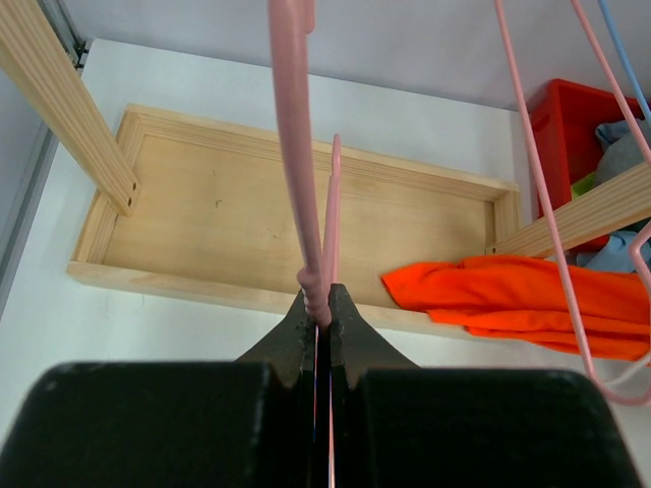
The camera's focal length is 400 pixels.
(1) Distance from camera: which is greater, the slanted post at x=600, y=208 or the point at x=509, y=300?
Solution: the point at x=509, y=300
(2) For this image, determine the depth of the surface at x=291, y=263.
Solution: 54.2 cm
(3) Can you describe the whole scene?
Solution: A black gripper points toward a white surface holding a shallow wooden frame with two wooden posts rising from it. Pink cords hang across the view, and a bright orange cloth lies at the right. Behind it, at the right edge, is a red container with bluish and grey fabric.
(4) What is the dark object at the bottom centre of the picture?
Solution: It is a black two-fingered gripper.
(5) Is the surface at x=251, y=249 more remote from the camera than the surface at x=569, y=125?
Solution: no
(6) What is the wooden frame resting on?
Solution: A white surface
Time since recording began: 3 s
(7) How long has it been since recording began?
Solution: 3 s
